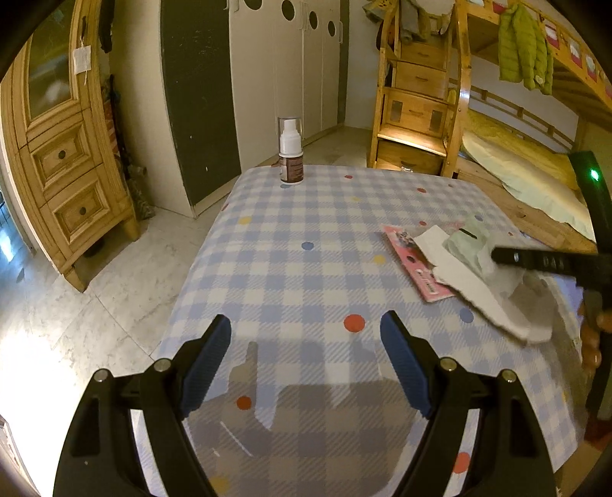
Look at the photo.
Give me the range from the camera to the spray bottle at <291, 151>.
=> 28.6 centimeters
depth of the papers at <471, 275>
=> 18.0 centimeters
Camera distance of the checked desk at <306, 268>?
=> 19.9 centimeters
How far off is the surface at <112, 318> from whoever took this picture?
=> 60.1 centimeters
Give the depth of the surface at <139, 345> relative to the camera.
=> 55.2 centimeters
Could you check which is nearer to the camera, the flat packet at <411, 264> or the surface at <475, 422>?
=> the surface at <475, 422>
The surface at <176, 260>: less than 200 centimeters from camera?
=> yes
